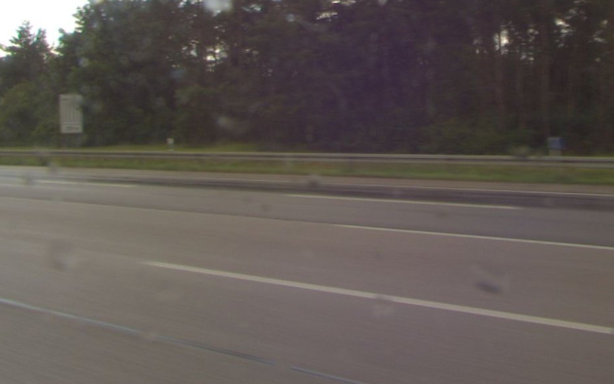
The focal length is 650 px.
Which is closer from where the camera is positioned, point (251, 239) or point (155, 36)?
point (251, 239)

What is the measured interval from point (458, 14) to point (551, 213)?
2545 centimetres

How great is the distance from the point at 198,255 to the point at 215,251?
26 cm

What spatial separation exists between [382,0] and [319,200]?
24165 mm

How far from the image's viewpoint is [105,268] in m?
7.89

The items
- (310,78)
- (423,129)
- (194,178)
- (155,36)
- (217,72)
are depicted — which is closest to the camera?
(194,178)

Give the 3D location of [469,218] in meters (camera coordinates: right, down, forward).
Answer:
(2.99, 0.46, 11.69)

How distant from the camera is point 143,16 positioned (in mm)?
50612

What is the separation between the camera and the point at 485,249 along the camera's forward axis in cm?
850

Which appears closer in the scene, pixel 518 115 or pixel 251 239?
pixel 251 239

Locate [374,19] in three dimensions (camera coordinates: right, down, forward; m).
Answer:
(3.95, -9.62, 36.83)

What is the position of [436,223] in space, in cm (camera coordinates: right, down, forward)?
(221, 52, 1094)

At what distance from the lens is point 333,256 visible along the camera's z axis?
27.4 ft

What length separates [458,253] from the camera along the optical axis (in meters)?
8.38

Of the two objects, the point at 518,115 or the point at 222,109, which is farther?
the point at 222,109

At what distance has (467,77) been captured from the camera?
114 feet

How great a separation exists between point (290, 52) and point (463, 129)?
1136cm

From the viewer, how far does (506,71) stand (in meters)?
40.4

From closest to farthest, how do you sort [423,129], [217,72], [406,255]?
1. [406,255]
2. [423,129]
3. [217,72]

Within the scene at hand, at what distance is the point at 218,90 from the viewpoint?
44710 mm

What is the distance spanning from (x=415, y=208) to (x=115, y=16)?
4690 cm

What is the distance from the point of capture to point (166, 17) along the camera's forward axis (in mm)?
46466

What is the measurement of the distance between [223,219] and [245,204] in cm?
258
